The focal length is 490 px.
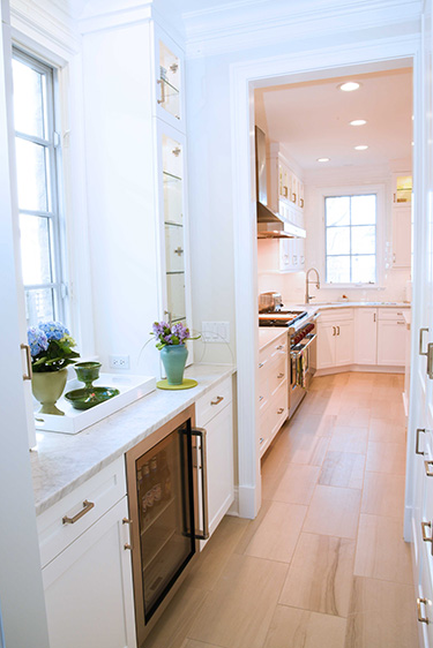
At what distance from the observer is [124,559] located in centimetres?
164

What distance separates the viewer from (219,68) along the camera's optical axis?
2619mm

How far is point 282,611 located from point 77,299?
1728 mm

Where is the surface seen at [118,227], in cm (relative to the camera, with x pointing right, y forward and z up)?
(-50, 248, 49)

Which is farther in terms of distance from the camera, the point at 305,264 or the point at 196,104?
the point at 305,264

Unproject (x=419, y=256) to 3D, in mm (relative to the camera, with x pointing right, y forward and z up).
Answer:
(987, 2373, 329)

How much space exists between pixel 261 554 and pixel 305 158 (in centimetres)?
492

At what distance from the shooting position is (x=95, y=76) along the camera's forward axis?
7.98ft

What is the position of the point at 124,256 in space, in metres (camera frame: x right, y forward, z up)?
(-0.47, 2.49, 0.35)

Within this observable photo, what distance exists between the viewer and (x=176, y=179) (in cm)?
262

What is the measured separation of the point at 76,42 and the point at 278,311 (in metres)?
3.72

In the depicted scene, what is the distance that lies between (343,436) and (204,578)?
2202 mm

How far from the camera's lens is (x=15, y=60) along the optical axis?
2149 millimetres

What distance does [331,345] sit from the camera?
631 cm

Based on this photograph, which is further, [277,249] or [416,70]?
[277,249]

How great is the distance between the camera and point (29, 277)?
89.1 inches

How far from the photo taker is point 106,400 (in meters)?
1.97

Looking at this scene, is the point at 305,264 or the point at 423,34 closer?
the point at 423,34

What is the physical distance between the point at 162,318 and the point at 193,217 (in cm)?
67

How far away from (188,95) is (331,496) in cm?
258

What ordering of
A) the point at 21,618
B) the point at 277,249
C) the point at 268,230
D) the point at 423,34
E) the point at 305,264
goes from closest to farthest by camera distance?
1. the point at 21,618
2. the point at 423,34
3. the point at 268,230
4. the point at 277,249
5. the point at 305,264

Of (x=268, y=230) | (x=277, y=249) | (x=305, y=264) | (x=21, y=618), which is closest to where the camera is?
(x=21, y=618)

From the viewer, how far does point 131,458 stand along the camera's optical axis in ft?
5.52
